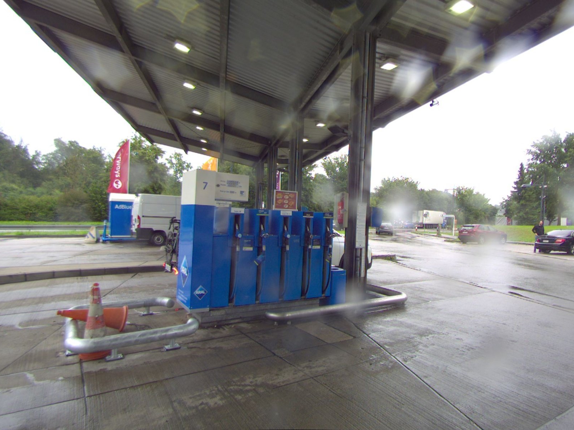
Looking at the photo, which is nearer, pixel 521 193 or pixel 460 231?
pixel 460 231

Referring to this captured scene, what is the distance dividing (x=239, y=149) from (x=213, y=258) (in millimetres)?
18458

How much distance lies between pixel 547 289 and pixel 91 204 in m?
43.2

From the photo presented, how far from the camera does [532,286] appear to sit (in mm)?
7848

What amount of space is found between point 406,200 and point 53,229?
6562 centimetres

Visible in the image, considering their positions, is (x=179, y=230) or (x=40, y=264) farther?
(x=40, y=264)

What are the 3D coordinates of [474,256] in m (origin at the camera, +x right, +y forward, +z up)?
(7.84, 14.52, -1.66)

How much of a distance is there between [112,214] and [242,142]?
7820mm

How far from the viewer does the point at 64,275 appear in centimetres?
810

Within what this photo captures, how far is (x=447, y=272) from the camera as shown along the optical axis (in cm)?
973

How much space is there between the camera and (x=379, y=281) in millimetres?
8276

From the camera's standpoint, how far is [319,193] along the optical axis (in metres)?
60.2

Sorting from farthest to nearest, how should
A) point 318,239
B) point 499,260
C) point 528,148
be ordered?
point 528,148
point 499,260
point 318,239

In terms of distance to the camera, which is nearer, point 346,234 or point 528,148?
point 346,234

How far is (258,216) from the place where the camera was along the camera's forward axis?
16.9 feet

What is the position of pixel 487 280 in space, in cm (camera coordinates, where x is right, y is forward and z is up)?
(502, 867, -157)

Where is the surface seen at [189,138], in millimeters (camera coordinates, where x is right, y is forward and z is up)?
(-5826, 21316, 4423)

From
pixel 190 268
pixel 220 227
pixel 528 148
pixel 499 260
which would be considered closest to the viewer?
pixel 190 268

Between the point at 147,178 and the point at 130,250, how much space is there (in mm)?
30443

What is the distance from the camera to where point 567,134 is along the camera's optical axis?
41.7 metres

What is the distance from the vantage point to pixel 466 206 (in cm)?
7690

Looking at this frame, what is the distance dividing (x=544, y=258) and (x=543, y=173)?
34766 mm

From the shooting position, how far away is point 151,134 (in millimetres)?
22672
